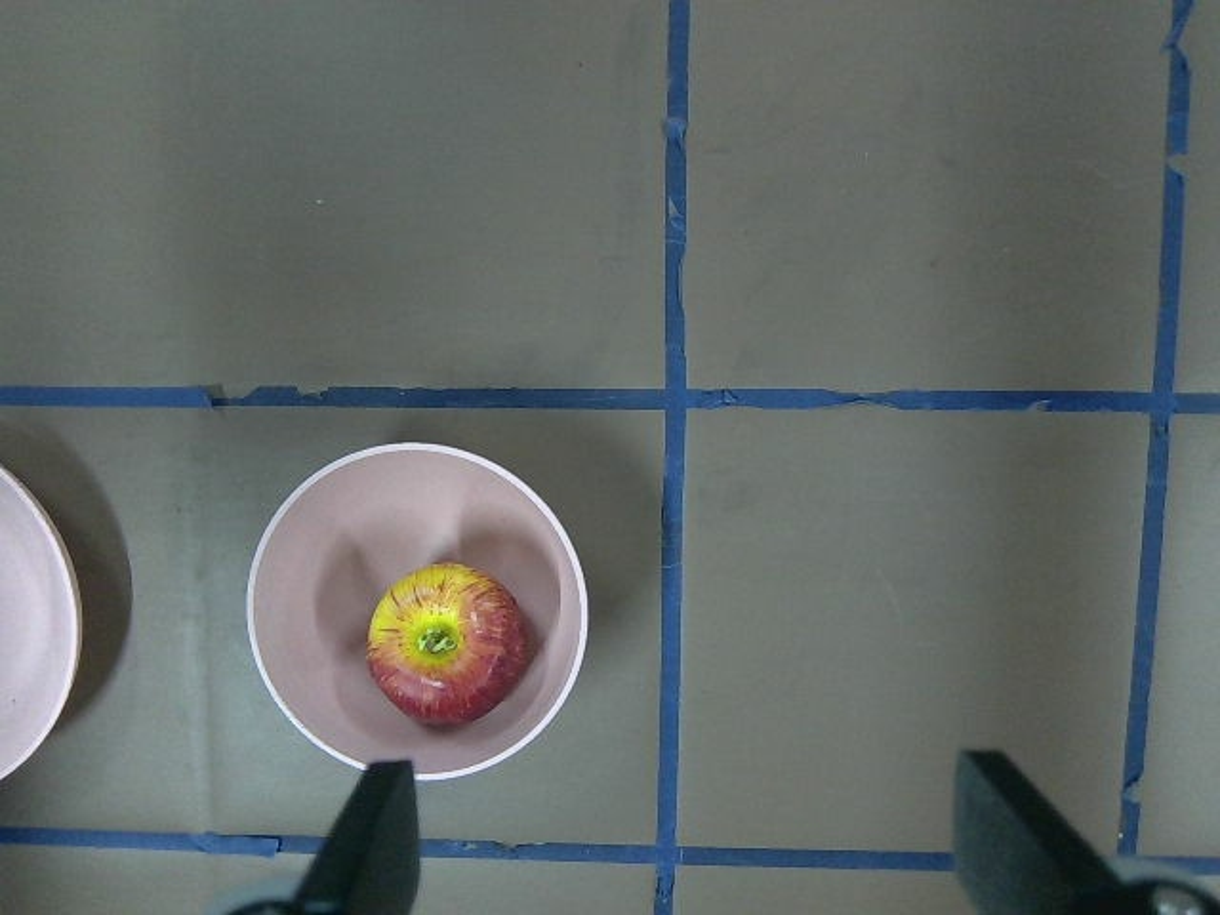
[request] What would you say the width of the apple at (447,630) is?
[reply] Something like 0.068m.
